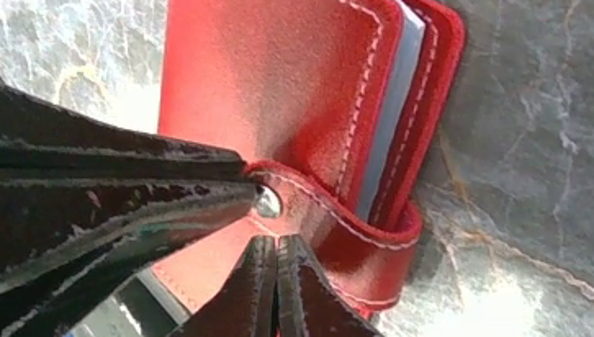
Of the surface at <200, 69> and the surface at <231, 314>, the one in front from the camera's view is the surface at <231, 314>.
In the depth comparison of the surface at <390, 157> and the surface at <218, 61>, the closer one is the surface at <390, 157>.
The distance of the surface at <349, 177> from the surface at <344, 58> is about 2.4 centimetres.
